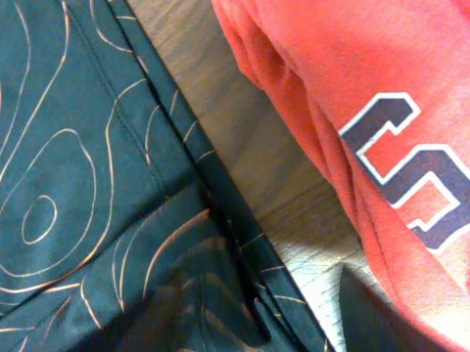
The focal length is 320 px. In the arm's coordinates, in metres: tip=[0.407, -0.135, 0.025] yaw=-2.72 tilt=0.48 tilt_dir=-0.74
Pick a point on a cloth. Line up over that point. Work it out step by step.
Cloth: pixel (418, 88)
Going straight down, the gripper lands at: (275, 260)
Error right in the picture ≈ 0.047 m
Error up in the picture ≈ 0.060 m
Picture right, in the arm's axes = (cos(yaw), sin(yaw)) = (cos(-2.72), sin(-2.72)) = (-0.912, -0.409)
Picture up, in the arm's axes = (-sin(yaw), cos(yaw)) = (0.409, -0.912)
Move = error right × picture right + error up × picture up = 0.047 × (-0.912, -0.409) + 0.060 × (0.409, -0.912) = (-0.018, -0.074) m
Goal = tip + move = (0.407, -0.135) + (-0.018, -0.074) = (0.389, -0.209) m
Distance to move = √((-0.018)² + (-0.074)²) = 0.076 m
Lined up before the move (within 0.02 m)? 0.076 ≥ 0.02, so no
